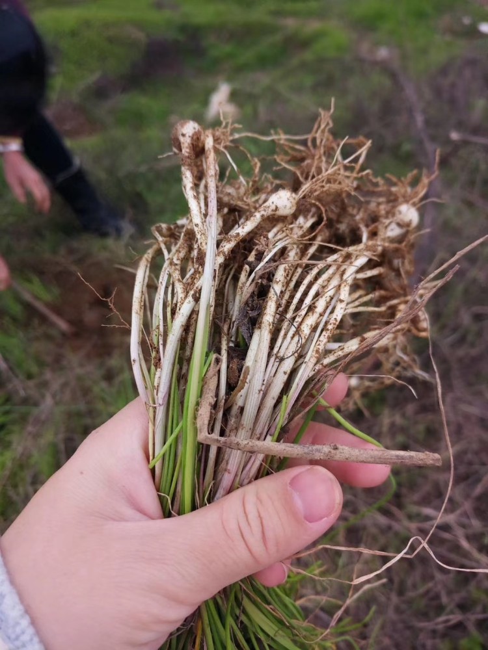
| true length of the black rubber boot located at (71,181) | 0.38 meters |
| measured depth of the black rubber boot located at (71,181) | 1.55 meters |
